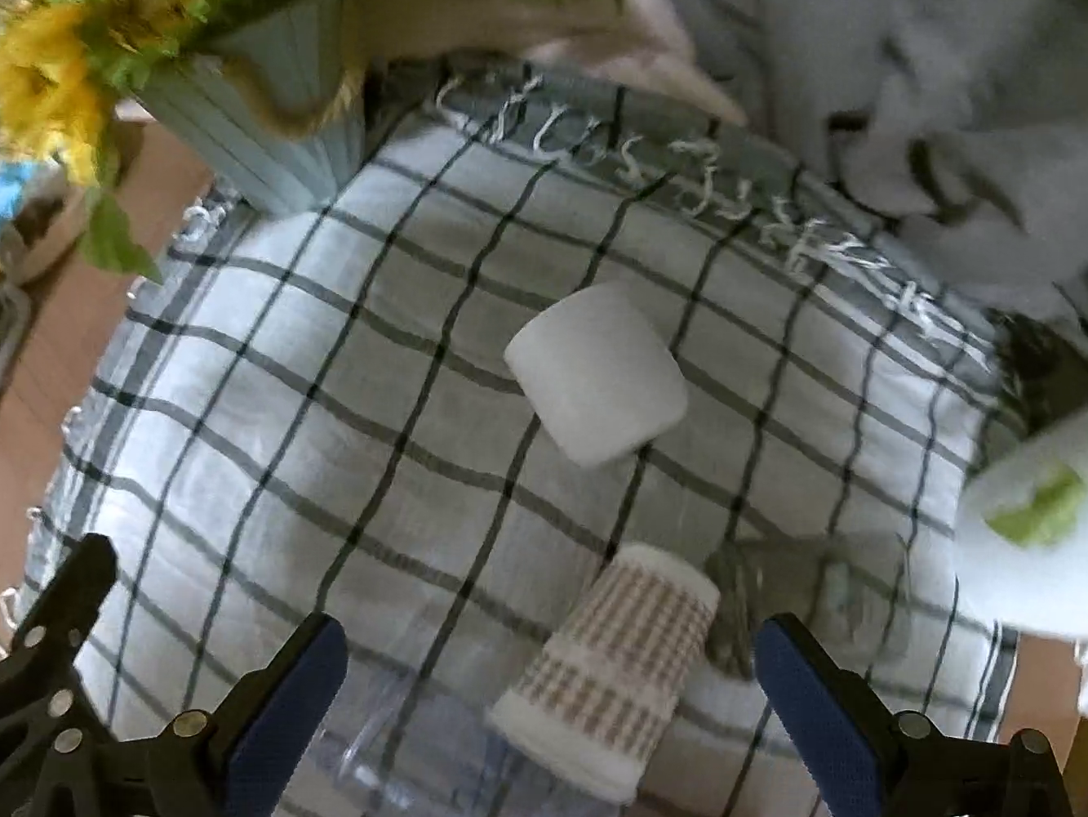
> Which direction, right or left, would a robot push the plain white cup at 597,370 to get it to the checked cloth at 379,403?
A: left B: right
A: left
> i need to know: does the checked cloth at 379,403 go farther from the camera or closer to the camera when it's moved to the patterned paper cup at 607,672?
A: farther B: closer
B: closer
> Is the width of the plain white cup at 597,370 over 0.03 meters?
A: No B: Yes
B: Yes
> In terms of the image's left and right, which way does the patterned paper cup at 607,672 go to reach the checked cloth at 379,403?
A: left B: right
A: left
